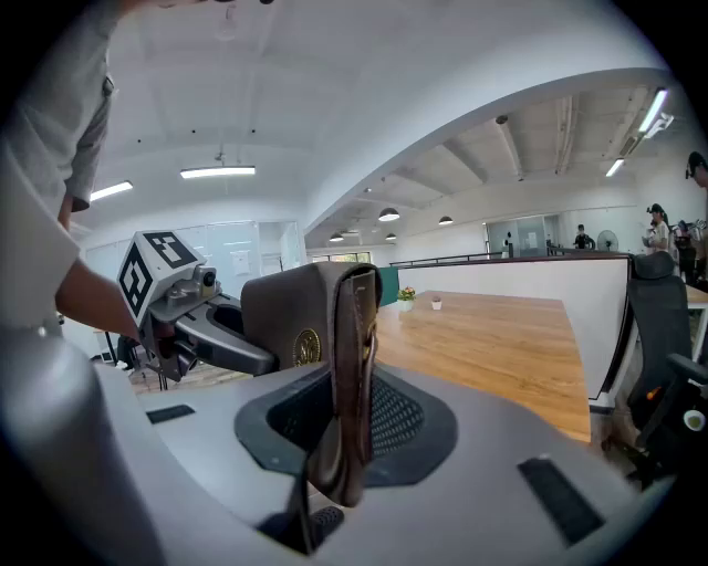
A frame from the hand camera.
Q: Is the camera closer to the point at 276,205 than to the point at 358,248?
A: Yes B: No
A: A
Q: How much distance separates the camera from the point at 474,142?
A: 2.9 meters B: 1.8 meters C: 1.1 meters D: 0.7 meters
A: A
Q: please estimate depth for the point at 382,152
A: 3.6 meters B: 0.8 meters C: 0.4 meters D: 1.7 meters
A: D
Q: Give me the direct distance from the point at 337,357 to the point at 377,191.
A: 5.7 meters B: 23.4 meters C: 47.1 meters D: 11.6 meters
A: A
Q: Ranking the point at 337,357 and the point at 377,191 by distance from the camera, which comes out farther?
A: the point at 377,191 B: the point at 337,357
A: A
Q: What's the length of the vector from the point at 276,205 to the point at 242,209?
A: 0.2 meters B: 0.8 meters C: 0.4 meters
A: B
